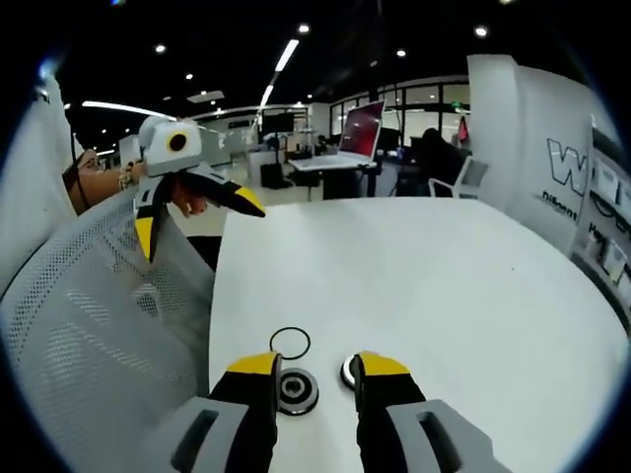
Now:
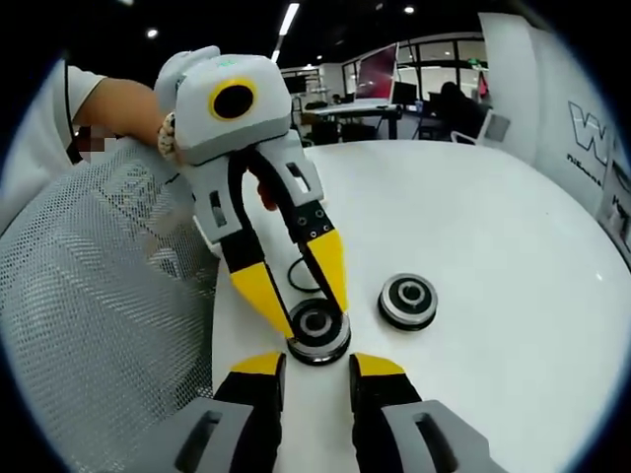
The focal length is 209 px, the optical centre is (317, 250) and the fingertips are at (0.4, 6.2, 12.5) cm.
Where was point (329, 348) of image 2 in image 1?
[303, 406]
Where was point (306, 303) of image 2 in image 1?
[285, 371]
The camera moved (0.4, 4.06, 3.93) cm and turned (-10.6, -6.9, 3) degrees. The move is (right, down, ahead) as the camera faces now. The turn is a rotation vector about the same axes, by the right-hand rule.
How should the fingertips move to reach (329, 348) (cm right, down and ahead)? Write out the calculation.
In image 1: (303, 406)
Lens distortion: too large to triangulate
Estimated depth ≈ 11.3 cm
Right of the camera ≈ 0.7 cm
Down from the camera ≈ 5.7 cm
Offset = (right, down, depth) − fingertips = (0.7, 5.7, 11.3) − (0.4, 6.2, 12.5) = (0.3, -0.5, -1.2) cm
Between the fingers? yes
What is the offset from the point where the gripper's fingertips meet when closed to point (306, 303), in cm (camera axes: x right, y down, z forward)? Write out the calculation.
In image 1: (285, 371)
Lens distortion: too large to triangulate
Estimated depth ≈ 13.8 cm
Right of the camera = (x − centre x) × depth / focal length = (306 − 317) × 13.8 / 209 = -0.7 cm
Down from the camera = (y − centre y) × depth / focal length = (303 − 250) × 13.8 / 209 = 3.5 cm
Offset = (right, down, depth) − fingertips = (-0.7, 3.5, 13.8) − (0.4, 6.2, 12.5) = (-1.1, -2.7, 1.3) cm
Between the fingers? no
